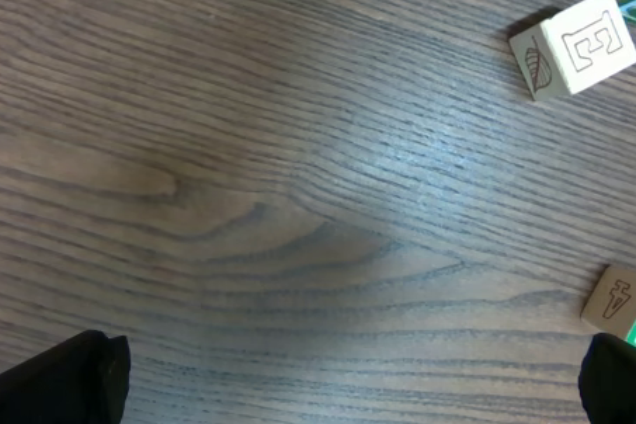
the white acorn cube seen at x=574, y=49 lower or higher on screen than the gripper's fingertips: higher
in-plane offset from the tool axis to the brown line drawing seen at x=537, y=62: 82 mm to the right; 40 mm up
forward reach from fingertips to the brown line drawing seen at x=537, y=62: 121 mm
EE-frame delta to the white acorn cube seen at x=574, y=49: 91 mm to the right; 47 mm up; 109 mm forward
